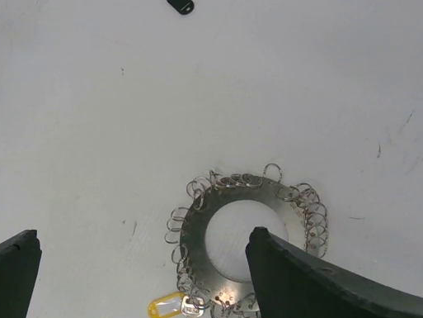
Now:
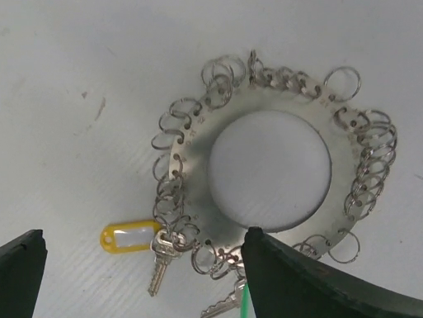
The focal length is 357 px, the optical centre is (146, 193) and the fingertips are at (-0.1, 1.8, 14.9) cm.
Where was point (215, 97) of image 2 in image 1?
[197, 203]
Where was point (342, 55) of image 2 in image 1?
[269, 155]
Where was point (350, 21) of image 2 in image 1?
[266, 137]
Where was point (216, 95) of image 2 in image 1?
[198, 201]
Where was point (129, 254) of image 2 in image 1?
out of view
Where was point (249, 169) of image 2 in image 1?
[232, 242]
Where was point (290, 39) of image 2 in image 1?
[233, 157]
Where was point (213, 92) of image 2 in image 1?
[196, 200]
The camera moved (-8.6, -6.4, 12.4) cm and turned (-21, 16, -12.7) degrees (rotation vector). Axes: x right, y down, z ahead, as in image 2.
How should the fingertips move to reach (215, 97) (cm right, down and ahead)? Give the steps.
Same point in image 1: (197, 203)
Lens distortion: small
Without the rotation = (197, 203) rotated by (21, -16, 12.7) degrees = (108, 68)
Shift in x = 108 - 215 = -107 px
Pixels from centre = 108 - 146 = -38 px
Depth = (focal length * move right - pixels from centre * move ahead) / shift = (357 * (-8.6) - (-38) * 12.4) / (-107) = (-3070.2 - (-471.2)) / (-107) = -2599 / (-107) = 24.3 cm
Right of the camera = (x - centre x) * depth / focal length = (215 - 146) * 24.3 / 357 = 4.7 cm
Down from the camera = (y - centre y) * depth / focal length = (97 - 193) * 24.3 / 357 = -6.5 cm
From the fingertips = (right, down, depth) - fingertips = (4.7, -6.5, 24.3) - (-0.1, 1.8, 14.9) = (4.8, -8.3, 9.4) cm
Between the fingers? no
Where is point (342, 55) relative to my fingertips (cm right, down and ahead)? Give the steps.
Same point in image 1: (269, 155)
Lens distortion: small
Without the rotation = (269, 155) rotated by (21, -16, 12.7) degrees = (192, 37)
Shift in x = 192 - 342 = -150 px
Pixels from centre = 192 - 146 = 46 px
Depth = (focal length * move right - pixels from centre * move ahead) / shift = (357 * (-8.6) - 46 * 12.4) / (-150) = (-3070.2 - 570.4) / (-150) = -3640.6 / (-150) = 24.3 cm
Right of the camera ≈ 13.5 cm
Down from the camera ≈ -9.5 cm
From the fingertips = (right, down, depth) - fingertips = (13.5, -9.5, 24.3) - (-0.1, 1.8, 14.9) = (13.6, -11.3, 9.4) cm
Between the fingers? no
